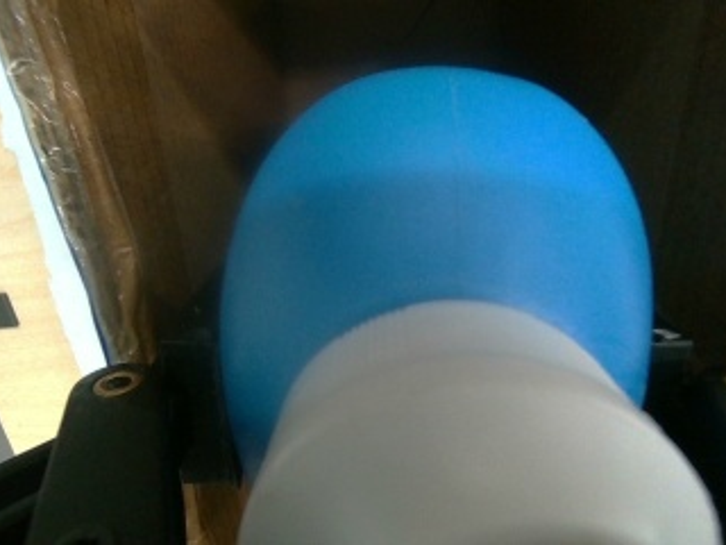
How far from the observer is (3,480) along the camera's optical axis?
7.8cm

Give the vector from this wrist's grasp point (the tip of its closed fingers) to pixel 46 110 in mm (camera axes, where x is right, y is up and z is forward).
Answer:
(-46, 27, -55)

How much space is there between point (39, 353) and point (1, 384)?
40mm

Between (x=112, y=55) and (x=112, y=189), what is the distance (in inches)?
0.87

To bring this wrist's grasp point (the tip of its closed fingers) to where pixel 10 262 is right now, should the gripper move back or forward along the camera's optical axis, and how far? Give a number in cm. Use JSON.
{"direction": "forward", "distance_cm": 15.2}

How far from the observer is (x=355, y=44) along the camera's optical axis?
8.22 inches

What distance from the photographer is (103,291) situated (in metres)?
0.065

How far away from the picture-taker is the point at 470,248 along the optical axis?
0.076 meters

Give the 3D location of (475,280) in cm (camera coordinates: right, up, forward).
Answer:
(1.7, -0.1, 7.5)

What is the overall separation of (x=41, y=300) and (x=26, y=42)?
26.6cm

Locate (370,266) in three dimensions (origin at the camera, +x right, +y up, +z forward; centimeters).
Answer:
(0.1, 0.1, 7.7)

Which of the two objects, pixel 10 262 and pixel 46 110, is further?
pixel 10 262

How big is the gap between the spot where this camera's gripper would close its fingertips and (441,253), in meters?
0.040

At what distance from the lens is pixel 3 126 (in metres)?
0.235

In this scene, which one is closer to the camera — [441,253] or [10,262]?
[441,253]

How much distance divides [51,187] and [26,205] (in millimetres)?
236

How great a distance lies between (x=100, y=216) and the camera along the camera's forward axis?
0.203 feet

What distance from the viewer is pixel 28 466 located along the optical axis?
8.1cm

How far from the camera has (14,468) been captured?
0.080 m

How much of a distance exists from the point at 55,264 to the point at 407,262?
0.252 meters

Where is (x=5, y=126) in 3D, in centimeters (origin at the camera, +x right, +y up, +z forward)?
(-17.4, 7.1, 23.5)

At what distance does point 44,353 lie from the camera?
0.948ft
